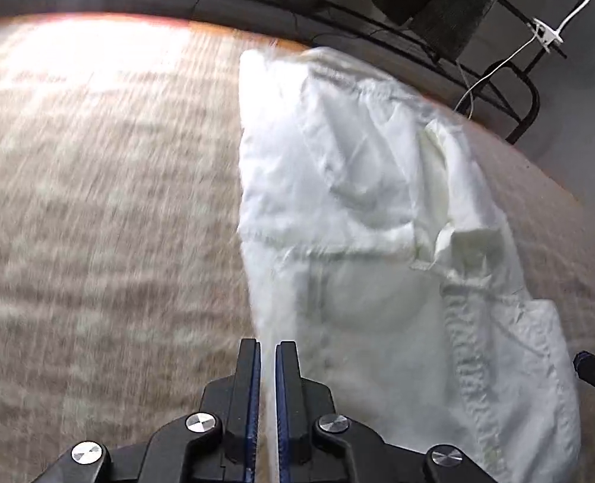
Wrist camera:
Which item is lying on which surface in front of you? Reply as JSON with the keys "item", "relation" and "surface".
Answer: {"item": "white garment", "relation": "on", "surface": "brown woven fabric"}
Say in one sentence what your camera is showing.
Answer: A white garment lies on a surface covered in brown woven fabric, with the dark jaws of my gripper at the bottom of the view.
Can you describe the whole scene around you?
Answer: My two dark gripper jaws reach in from the bottom of the view, over a white garment with visible seams. It lies on a brownish woven covering that is brightly lit at the upper left. Beyond the edge there are a black metal frame, some cables and a grey background.
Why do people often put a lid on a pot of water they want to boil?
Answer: A lid keeps the heat in, so the water boils sooner.
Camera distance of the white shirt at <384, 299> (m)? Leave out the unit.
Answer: 0.187
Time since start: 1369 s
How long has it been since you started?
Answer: It has been 1369 seconds since the start.
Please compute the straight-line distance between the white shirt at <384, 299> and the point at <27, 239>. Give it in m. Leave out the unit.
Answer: 0.196
